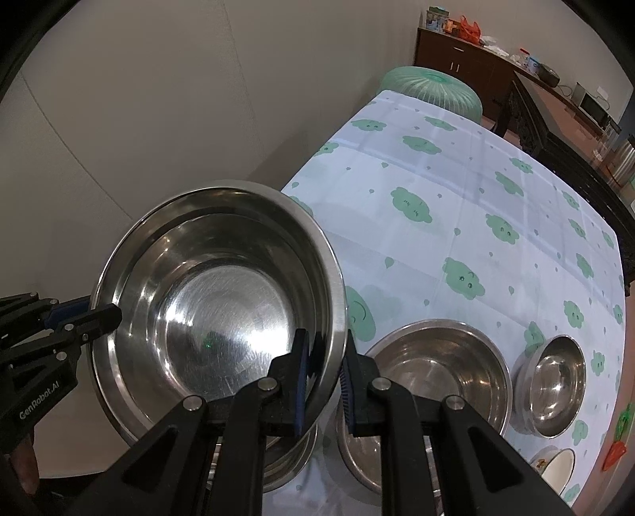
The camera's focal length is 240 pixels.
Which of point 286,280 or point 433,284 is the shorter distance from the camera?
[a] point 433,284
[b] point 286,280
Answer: b
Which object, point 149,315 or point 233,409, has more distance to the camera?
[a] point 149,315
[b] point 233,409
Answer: a
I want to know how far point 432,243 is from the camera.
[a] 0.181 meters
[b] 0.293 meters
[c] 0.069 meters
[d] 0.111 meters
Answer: b
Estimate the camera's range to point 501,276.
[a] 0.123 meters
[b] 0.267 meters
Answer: b
